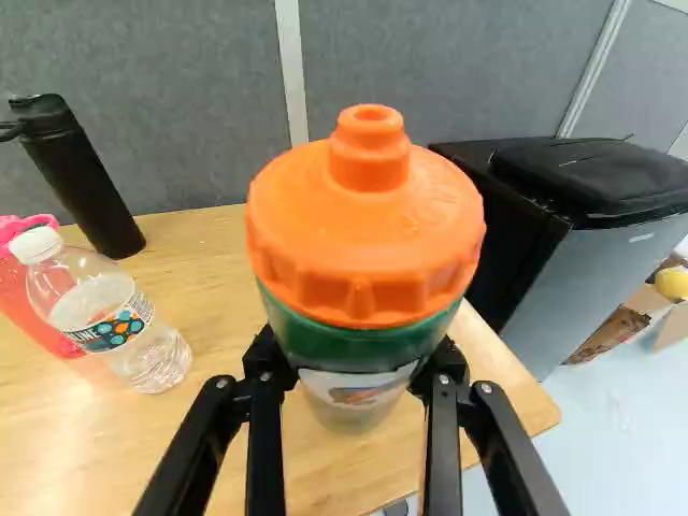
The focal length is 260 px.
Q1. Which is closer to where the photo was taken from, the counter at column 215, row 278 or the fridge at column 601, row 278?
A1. It looks like the counter is nearer.

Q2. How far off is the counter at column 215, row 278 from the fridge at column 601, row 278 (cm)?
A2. That's roughly 75.9 centimeters.

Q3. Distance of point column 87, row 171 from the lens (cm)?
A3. Close to 32.3 centimeters.

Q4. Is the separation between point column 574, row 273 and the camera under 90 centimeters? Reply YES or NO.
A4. YES

